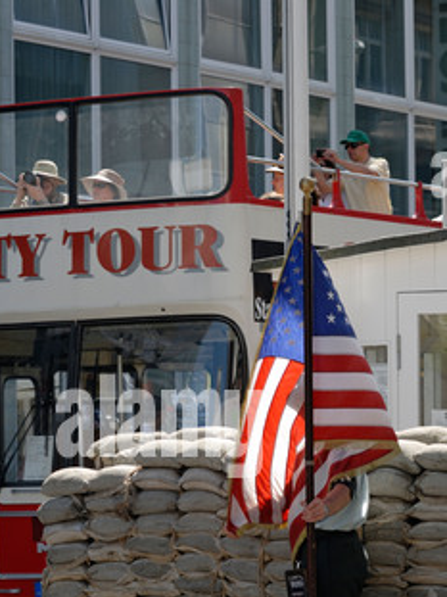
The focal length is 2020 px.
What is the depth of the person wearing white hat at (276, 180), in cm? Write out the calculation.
Opposite edges: (281, 153), (275, 200)
True span ≈ 35.8 cm
Span in the image = sqrt((281 - 275)^2 + (200 - 153)^2) = 47 px
Depth = focal length * true span / span in the image = 2020 * 35.8 / 47 = 1538.6 cm
